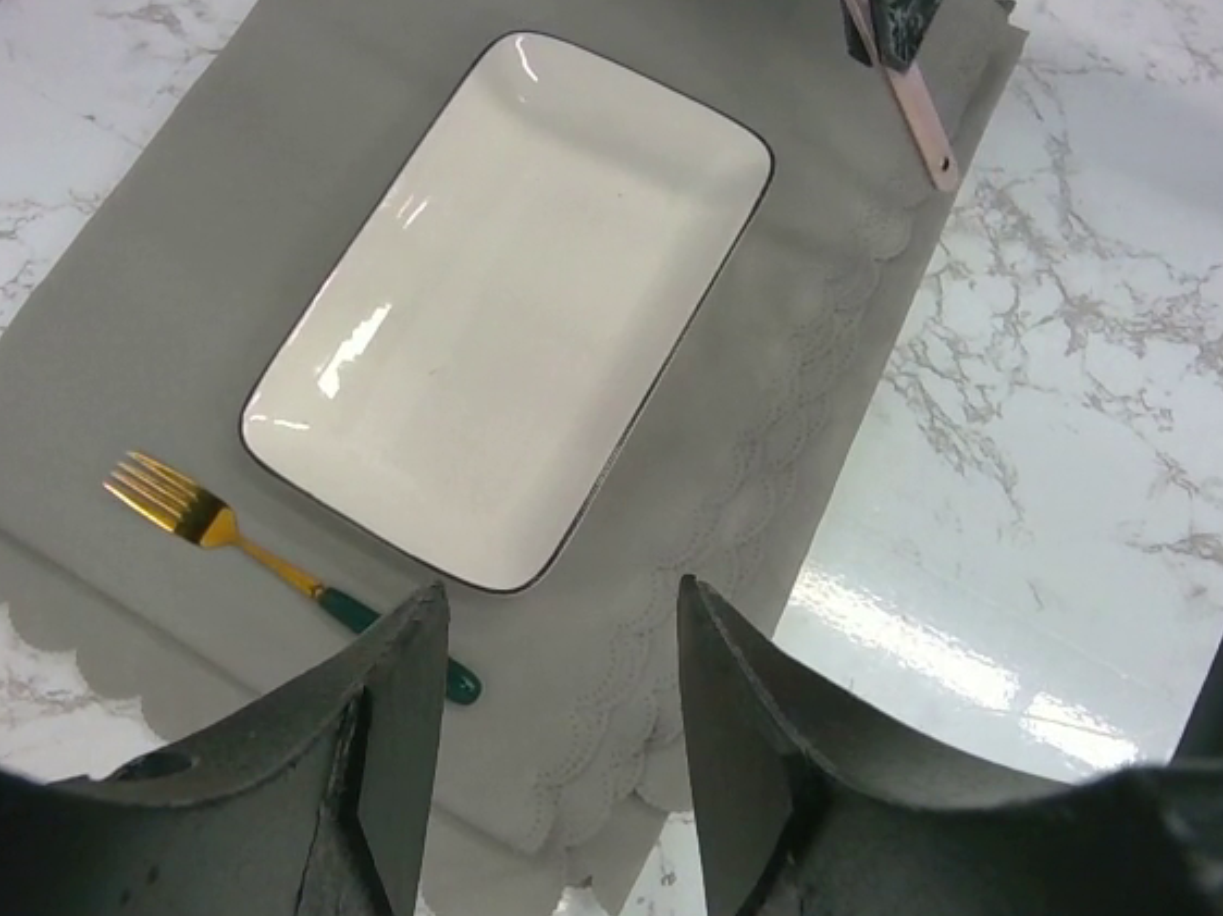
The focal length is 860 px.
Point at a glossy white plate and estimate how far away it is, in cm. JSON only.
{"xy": [462, 379], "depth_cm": 39.3}
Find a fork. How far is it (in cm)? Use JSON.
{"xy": [162, 494], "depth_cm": 39.0}
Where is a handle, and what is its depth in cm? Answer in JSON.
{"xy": [462, 684], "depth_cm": 36.5}
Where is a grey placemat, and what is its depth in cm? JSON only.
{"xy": [144, 342], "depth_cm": 41.0}
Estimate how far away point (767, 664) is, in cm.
10.3
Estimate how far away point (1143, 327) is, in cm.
40.8
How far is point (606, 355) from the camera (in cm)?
39.3
